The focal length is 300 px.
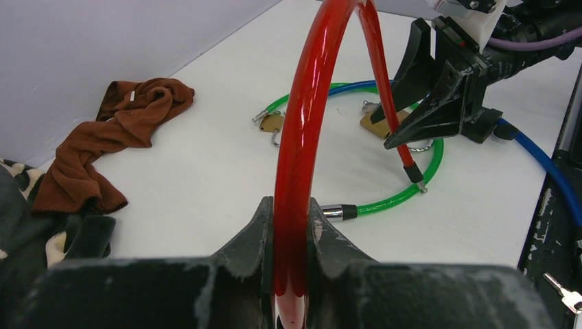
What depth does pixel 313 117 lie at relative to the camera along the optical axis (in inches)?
3.83

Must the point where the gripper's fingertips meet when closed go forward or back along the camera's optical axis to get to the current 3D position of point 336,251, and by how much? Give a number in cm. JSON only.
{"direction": "back", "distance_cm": 6.7}

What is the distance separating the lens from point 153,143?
0.527 metres

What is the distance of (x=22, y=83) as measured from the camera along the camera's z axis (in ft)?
1.609

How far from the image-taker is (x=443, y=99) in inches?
10.92

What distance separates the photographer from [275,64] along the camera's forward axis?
0.640 metres

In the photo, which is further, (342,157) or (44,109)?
(44,109)

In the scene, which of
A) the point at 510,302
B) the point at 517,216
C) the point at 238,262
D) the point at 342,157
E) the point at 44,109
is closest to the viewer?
the point at 510,302

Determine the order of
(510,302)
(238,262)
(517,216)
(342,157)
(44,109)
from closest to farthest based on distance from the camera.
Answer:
(510,302)
(238,262)
(517,216)
(342,157)
(44,109)

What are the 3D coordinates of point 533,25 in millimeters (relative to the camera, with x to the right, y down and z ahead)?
(215, -127, 265)

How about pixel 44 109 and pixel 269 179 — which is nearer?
pixel 269 179

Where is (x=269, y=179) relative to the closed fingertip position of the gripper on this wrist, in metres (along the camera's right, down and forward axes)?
(-0.038, 0.002, 0.297)

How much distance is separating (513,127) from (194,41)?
67.6 centimetres

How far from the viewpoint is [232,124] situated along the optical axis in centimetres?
53.3

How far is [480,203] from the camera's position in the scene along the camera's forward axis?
14.89 inches

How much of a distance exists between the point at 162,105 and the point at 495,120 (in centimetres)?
55.1

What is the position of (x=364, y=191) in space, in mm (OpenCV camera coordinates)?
(96, 36, 412)

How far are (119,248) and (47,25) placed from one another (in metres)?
0.394

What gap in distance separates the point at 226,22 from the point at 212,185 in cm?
51.1

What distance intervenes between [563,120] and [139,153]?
2.254 ft

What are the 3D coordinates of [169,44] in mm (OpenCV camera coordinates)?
(-285, -273, 666)

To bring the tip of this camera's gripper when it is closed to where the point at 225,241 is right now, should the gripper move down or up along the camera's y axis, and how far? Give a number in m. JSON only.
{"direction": "down", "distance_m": 0.082}

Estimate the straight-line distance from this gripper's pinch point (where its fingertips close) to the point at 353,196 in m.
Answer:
0.274

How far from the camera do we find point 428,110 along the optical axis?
0.293 meters

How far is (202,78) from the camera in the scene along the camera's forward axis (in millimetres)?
642

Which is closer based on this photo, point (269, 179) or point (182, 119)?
point (269, 179)

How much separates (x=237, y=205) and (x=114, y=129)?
28.2 cm
